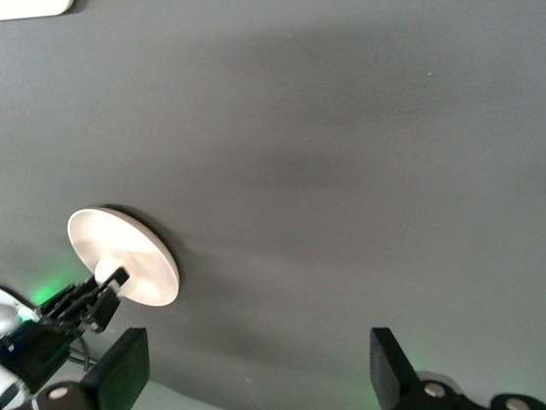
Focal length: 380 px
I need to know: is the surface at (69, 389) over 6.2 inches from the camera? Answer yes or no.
no
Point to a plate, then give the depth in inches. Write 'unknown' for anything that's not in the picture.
(138, 259), 24 inches
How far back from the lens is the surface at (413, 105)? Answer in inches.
Roughly 12 inches.
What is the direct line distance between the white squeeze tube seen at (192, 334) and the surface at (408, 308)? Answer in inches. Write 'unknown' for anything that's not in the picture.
unknown
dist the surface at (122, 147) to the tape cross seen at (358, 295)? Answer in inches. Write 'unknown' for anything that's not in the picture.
unknown
